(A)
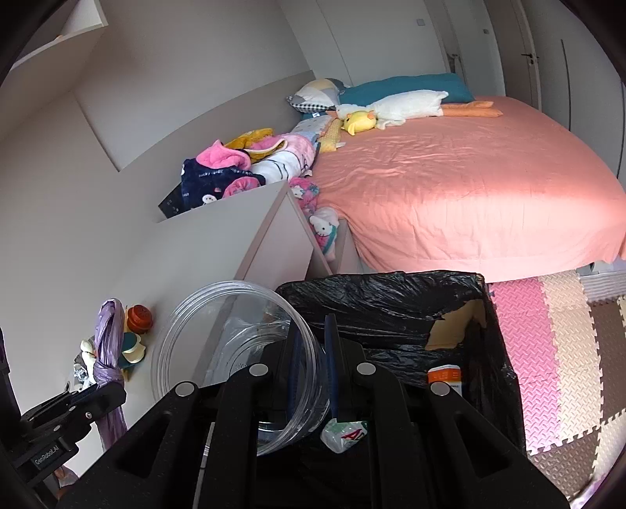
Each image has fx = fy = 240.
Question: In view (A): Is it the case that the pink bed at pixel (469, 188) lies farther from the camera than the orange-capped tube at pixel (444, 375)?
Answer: yes

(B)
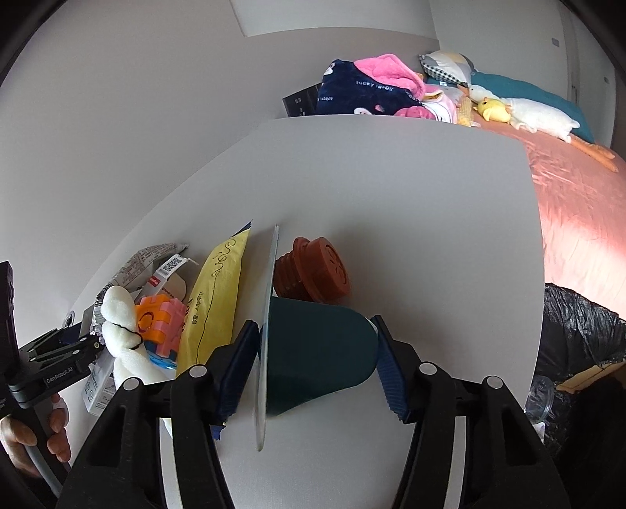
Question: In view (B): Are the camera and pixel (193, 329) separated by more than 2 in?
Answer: yes

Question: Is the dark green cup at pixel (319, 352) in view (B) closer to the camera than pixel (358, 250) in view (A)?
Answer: yes

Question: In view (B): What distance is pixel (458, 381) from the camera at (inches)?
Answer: about 2.8 in

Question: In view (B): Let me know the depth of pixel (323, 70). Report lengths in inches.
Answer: about 20.4 in

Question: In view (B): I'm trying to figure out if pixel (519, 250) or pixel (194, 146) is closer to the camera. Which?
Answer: pixel (519, 250)

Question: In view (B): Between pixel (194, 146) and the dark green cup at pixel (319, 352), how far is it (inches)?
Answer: about 16.6 in

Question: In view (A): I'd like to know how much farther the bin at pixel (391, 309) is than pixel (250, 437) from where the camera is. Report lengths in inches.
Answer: about 11.4 in

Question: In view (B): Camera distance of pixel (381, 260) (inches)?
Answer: about 6.1 in

